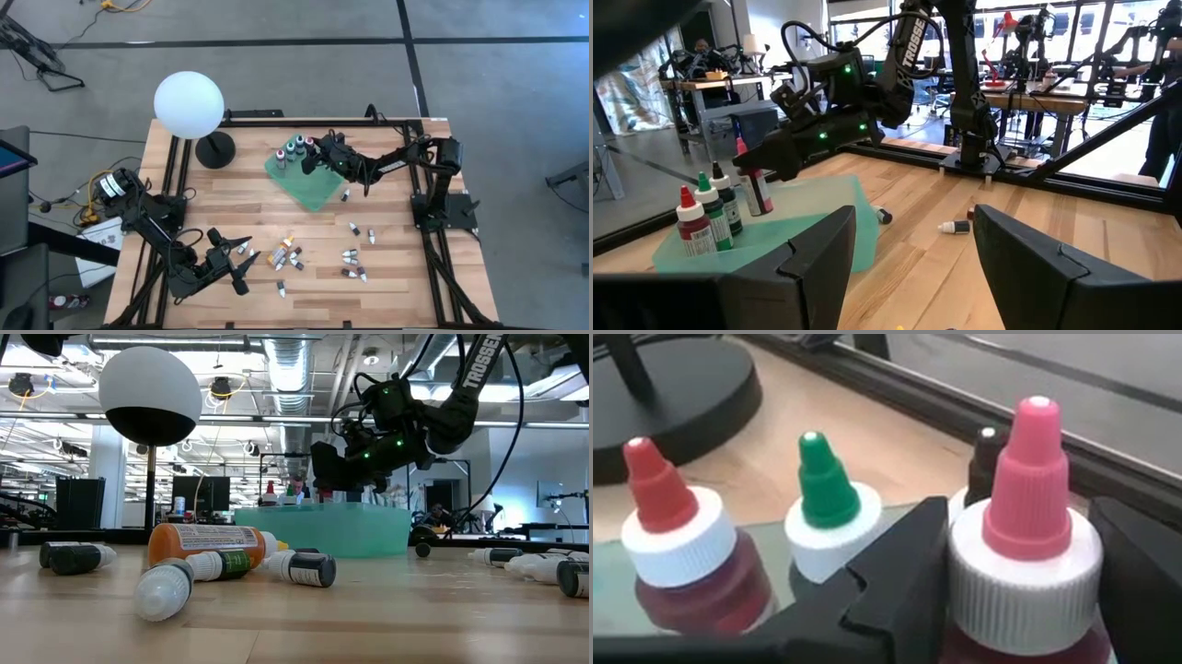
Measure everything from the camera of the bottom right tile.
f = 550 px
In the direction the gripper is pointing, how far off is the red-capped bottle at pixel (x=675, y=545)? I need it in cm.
3.1 centimeters in the pointing direction.
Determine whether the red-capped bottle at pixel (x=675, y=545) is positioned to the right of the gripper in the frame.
No
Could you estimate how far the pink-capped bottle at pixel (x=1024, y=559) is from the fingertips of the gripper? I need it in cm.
My estimate: 2.0 centimeters.
